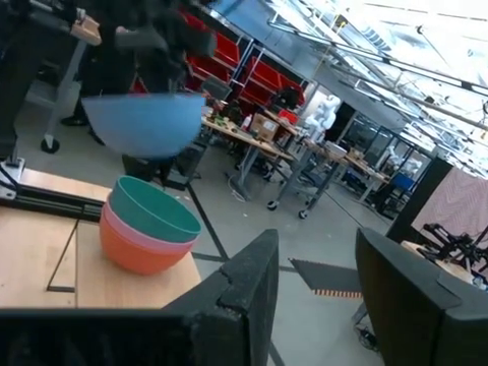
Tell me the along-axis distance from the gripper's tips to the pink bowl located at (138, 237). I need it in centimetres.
29.4 cm.
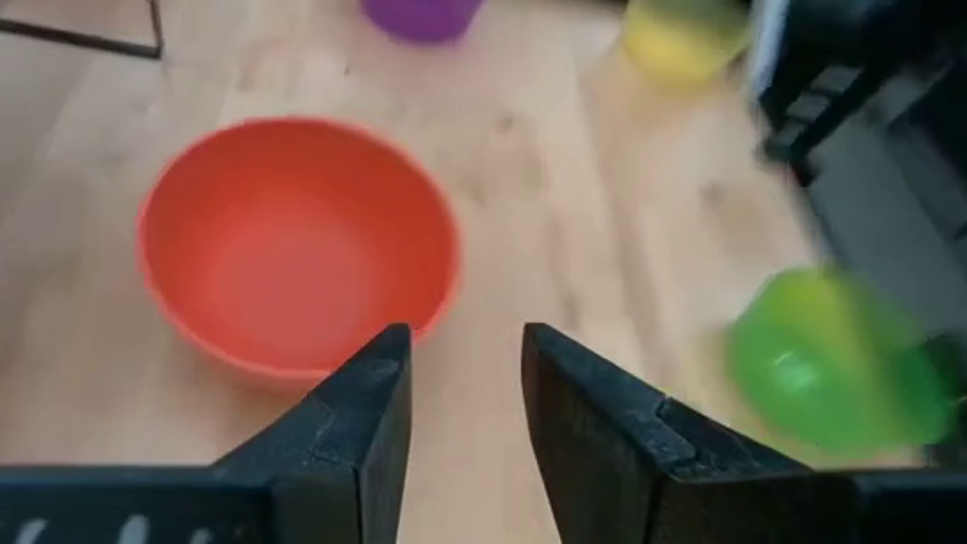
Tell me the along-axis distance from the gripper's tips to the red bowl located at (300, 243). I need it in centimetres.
21.5 cm.
